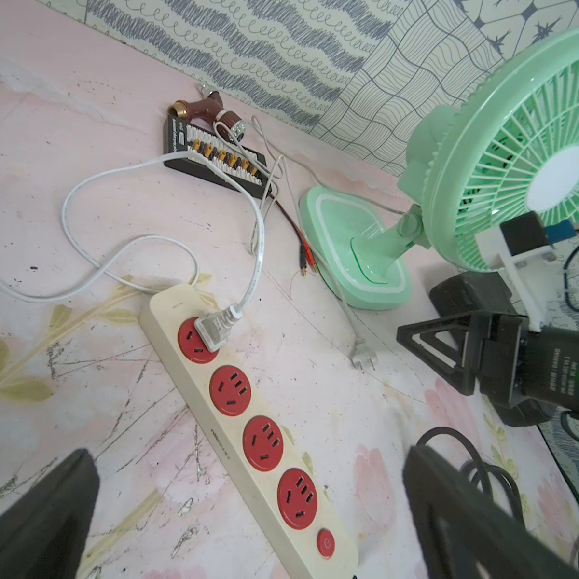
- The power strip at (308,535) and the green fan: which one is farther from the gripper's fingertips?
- The green fan
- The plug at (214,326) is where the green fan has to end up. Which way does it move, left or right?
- Left
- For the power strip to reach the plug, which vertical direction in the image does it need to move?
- Up
